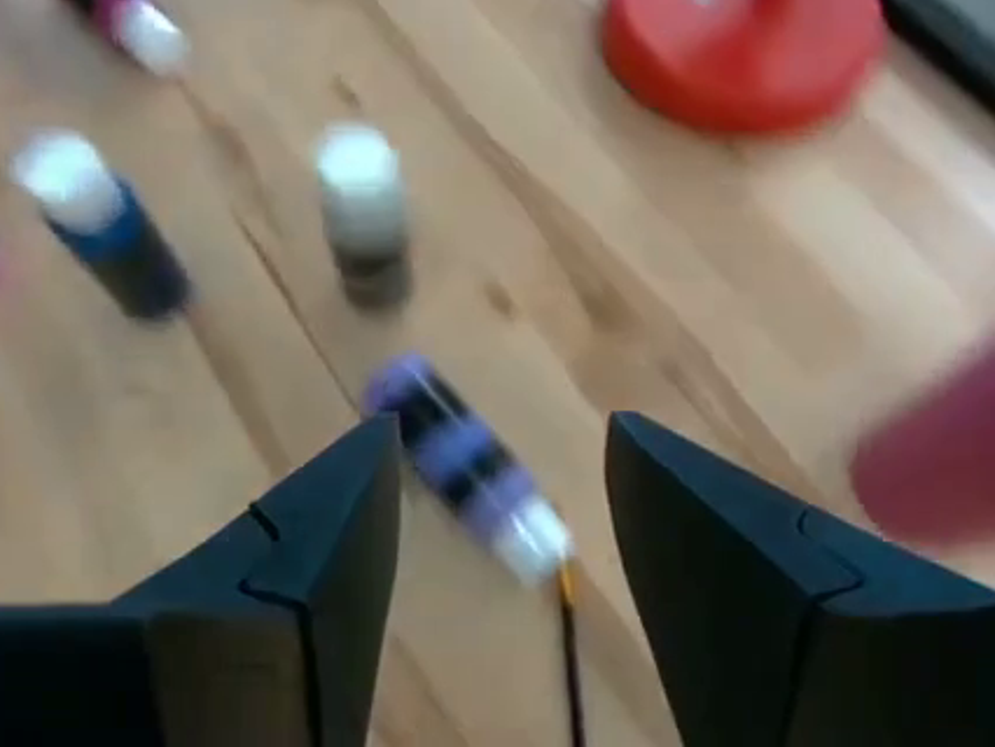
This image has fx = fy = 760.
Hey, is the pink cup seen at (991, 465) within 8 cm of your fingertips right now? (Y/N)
N
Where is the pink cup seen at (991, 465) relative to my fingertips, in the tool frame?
15.6 cm to the right, 6.8 cm down, 10.5 cm forward
